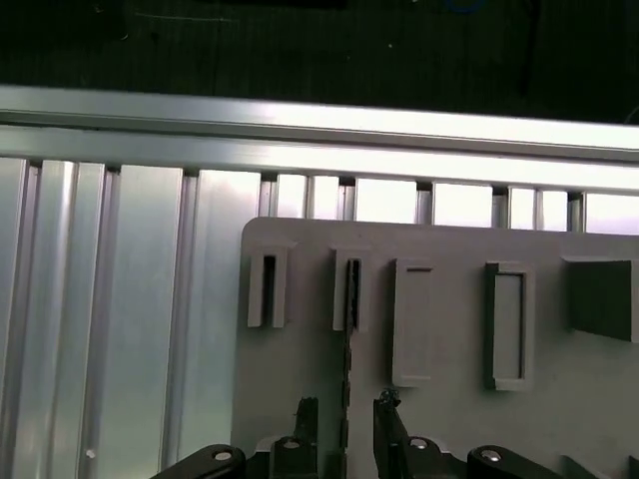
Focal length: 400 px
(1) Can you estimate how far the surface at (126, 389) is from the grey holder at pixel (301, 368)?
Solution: 0.087 m
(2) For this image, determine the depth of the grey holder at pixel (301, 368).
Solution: 0.189 m
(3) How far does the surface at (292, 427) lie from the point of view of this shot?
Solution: 0.188 m
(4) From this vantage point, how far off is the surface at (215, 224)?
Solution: 0.197 m
